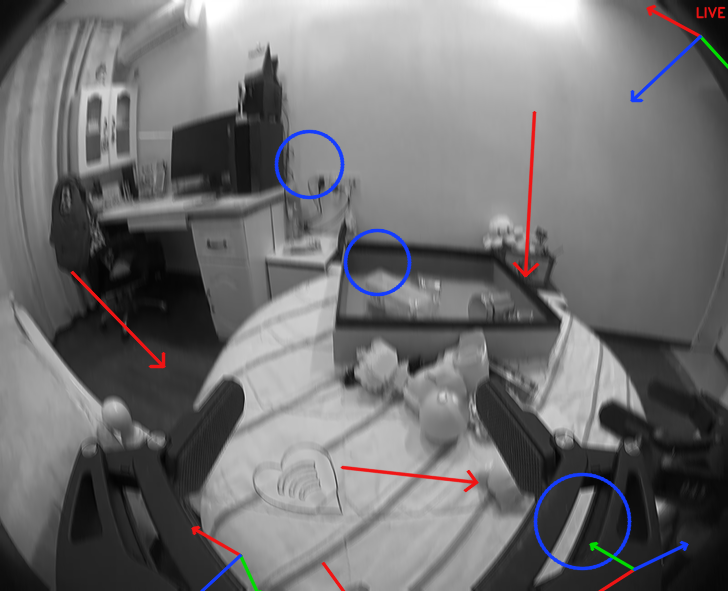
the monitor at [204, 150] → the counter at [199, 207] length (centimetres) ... 55.1
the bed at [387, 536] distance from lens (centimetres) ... 14.0
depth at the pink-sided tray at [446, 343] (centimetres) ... 28.9
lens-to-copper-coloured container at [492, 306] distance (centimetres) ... 33.6
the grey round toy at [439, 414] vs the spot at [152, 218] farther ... spot at [152, 218]
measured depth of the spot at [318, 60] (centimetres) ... 108.7
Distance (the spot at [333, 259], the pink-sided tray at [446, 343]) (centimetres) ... 110.4
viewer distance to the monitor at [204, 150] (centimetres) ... 128.3
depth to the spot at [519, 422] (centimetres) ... 7.4
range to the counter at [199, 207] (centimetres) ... 104.3
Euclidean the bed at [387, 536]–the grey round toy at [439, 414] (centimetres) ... 10.3
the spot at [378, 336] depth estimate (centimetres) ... 28.6
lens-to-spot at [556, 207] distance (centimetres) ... 121.0
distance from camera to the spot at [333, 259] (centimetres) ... 134.6
